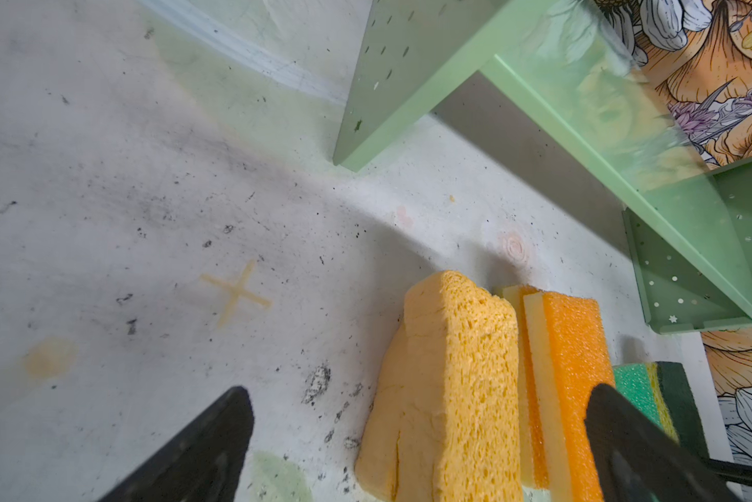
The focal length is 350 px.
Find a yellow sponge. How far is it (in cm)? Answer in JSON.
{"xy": [459, 489], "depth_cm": 14.1}
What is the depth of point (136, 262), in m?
0.146
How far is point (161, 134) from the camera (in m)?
0.167
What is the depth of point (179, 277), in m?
0.154
